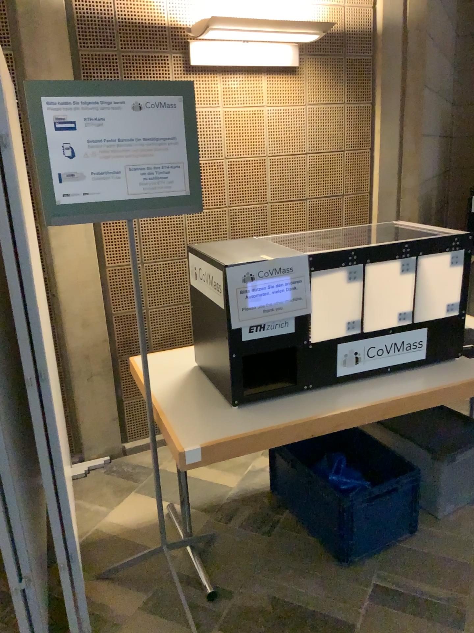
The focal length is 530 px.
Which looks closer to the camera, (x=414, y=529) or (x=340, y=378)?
(x=340, y=378)

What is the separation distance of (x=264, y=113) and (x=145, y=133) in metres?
1.40

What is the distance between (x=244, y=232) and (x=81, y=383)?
121 centimetres

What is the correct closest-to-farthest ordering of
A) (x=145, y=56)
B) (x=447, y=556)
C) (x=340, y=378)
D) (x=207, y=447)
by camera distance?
(x=207, y=447) → (x=340, y=378) → (x=447, y=556) → (x=145, y=56)

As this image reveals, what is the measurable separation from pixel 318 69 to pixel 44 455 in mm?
2453

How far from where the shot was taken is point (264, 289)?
1756mm

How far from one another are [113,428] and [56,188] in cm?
170

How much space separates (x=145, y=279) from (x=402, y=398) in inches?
57.8

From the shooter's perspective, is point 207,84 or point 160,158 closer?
point 160,158

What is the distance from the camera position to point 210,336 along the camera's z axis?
207 cm

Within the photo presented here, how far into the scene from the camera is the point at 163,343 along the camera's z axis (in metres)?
2.91

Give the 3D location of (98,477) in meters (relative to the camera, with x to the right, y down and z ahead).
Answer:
(-0.72, 0.88, 2.77)

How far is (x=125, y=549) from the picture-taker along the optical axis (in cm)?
224

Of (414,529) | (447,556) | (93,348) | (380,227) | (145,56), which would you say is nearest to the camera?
(447,556)

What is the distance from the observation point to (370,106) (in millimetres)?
3084

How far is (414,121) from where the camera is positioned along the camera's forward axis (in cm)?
321

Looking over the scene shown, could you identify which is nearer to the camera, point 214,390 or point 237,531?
point 214,390

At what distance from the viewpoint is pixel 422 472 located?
2.32 m

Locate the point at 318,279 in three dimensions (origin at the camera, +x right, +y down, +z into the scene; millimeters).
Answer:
(288, -105, 1839)

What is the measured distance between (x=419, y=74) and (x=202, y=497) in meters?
2.69

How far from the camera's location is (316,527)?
7.29 ft

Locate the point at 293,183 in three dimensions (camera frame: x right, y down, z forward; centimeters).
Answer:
(33, -72, 301)

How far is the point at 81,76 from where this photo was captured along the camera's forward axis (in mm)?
2418
